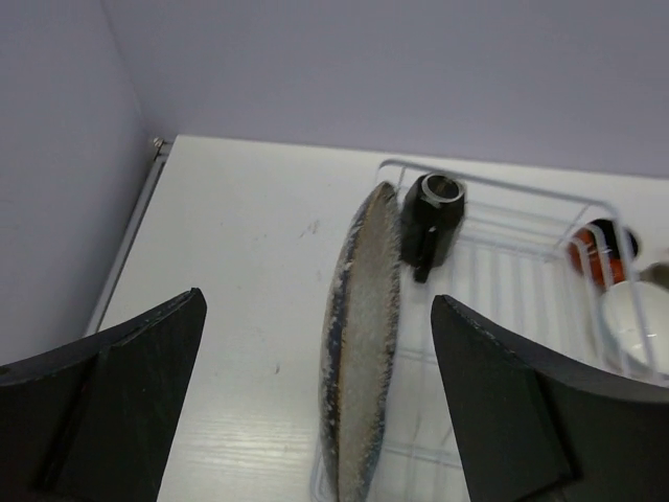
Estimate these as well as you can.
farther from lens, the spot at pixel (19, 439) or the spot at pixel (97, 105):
the spot at pixel (97, 105)
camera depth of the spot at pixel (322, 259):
22.5 inches
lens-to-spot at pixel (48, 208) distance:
17.6 inches
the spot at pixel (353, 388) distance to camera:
13.3 inches
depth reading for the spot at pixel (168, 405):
4.7 inches
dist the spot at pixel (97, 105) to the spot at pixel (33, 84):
4.6 inches
